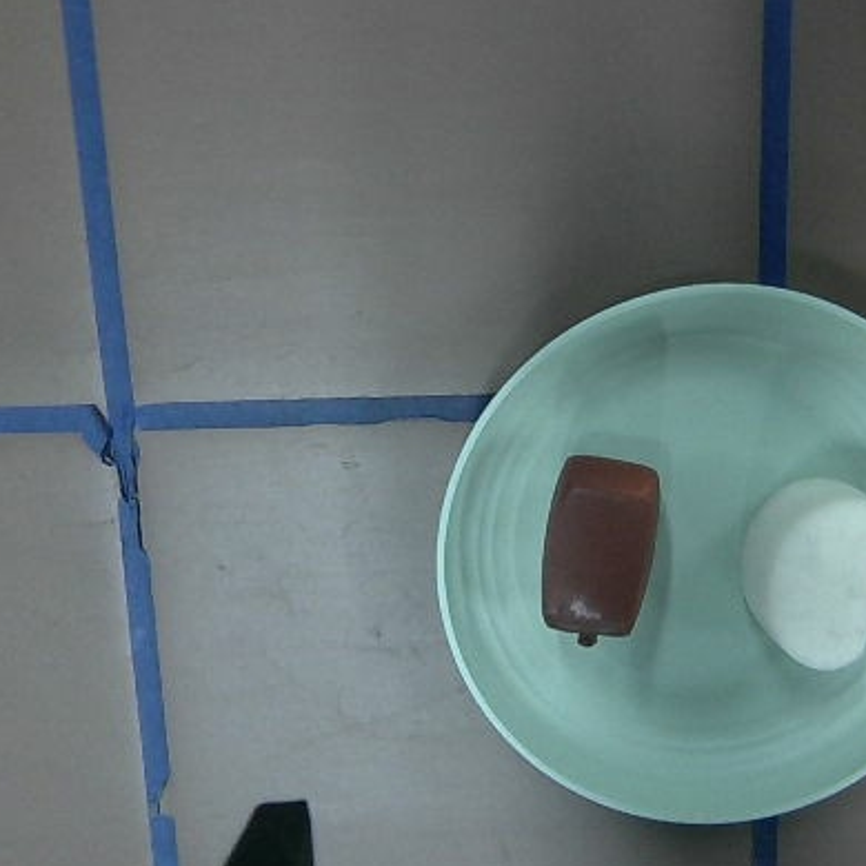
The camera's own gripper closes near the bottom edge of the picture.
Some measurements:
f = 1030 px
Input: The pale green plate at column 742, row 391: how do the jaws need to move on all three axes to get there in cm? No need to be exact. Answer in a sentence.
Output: The three-part move needed to put the fingertips on the pale green plate at column 742, row 391 is 6 cm to the right, 6 cm up and 22 cm forward.
